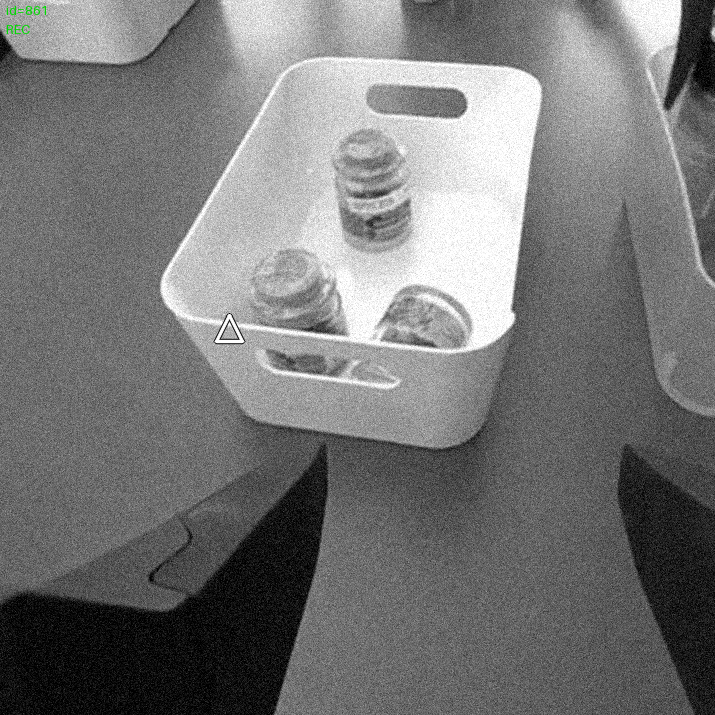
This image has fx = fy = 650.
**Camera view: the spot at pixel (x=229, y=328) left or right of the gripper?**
Left

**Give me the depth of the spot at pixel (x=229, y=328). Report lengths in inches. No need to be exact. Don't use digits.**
Nine inches

